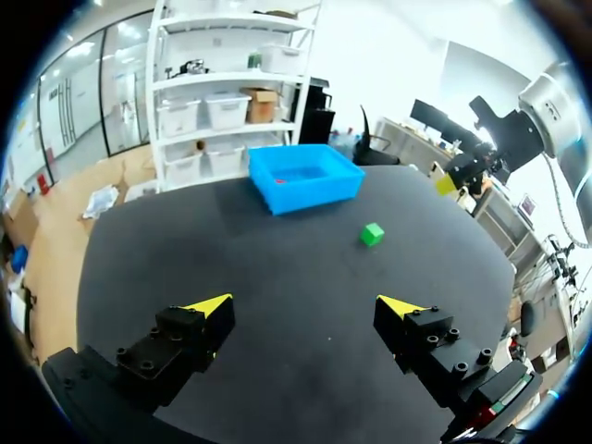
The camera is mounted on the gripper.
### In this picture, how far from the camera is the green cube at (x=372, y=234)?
around 349 millimetres

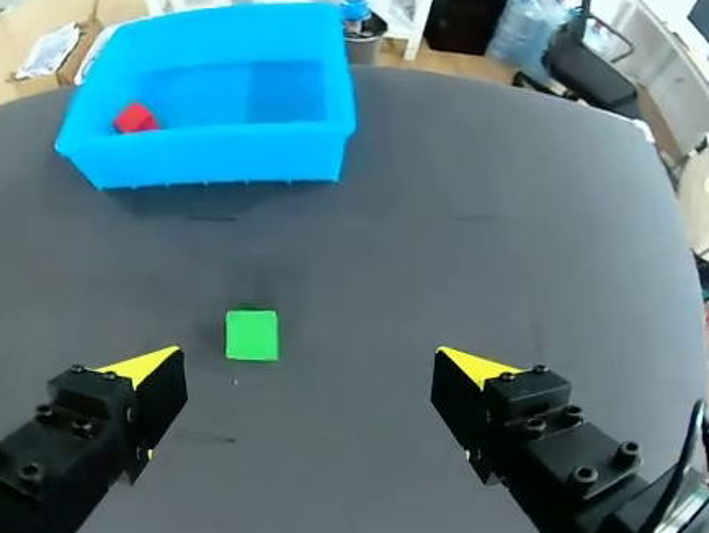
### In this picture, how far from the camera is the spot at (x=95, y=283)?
around 213 millimetres

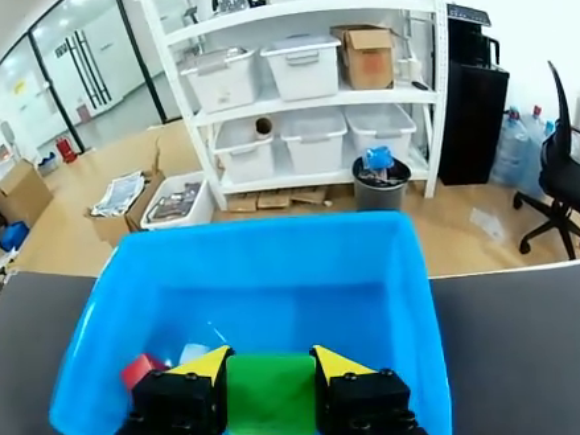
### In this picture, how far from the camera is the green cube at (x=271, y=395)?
around 85 millimetres

